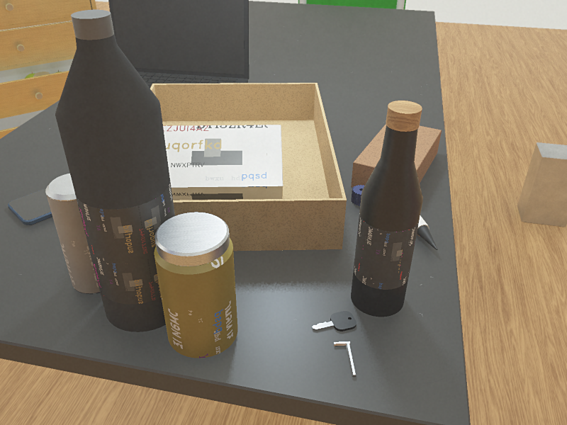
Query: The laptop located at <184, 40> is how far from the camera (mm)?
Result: Somewhere near 1141 millimetres.
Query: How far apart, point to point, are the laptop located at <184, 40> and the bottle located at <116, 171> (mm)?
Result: approx 781 millimetres
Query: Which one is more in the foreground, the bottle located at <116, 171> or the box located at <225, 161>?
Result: Pretty sure it's the bottle.
